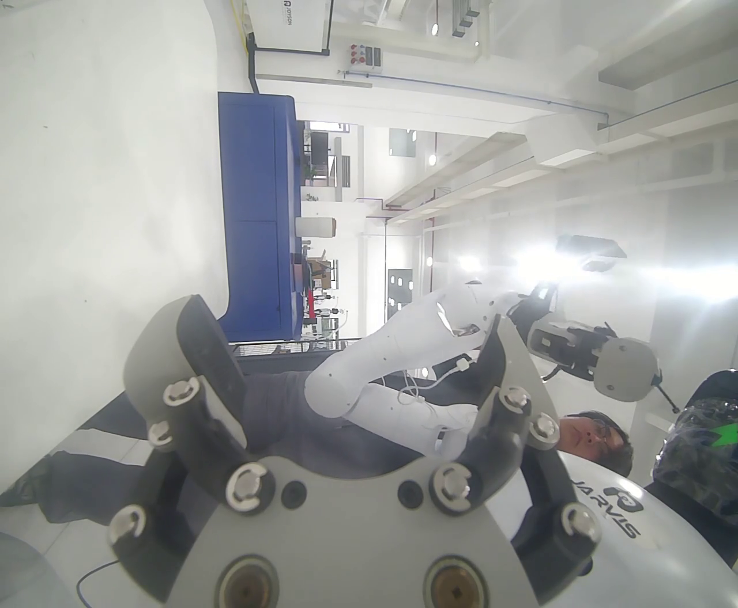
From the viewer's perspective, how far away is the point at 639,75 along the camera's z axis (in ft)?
11.987

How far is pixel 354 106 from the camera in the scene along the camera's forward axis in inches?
168.03

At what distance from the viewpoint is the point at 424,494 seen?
0.058m

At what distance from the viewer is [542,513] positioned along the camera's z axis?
66mm

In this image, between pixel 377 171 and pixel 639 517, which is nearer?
pixel 639 517

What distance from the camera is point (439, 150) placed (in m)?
6.214

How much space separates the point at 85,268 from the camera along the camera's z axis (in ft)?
0.721

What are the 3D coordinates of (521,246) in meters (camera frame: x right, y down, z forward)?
(3.259, -1.146, 5.436)

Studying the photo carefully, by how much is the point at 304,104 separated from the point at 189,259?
4.962 metres

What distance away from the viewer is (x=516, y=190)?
5.582 meters

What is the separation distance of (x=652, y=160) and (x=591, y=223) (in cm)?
116.3

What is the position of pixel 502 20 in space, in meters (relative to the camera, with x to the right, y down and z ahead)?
(2.140, -4.221, 3.736)

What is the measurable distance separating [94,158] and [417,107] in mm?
5116

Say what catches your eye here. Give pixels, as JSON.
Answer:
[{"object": "strand", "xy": [669, 396]}]

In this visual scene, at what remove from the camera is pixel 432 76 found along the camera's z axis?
3926 mm

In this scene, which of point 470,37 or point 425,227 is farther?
point 425,227

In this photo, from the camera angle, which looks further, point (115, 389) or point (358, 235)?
point (358, 235)

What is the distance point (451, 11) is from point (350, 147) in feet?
11.295
